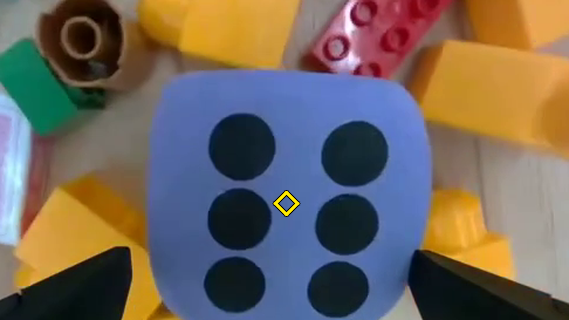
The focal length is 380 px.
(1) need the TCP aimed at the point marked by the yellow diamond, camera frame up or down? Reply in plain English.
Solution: Up.
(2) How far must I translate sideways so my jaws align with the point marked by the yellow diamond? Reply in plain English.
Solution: It's 0.2 centimetres to the right.
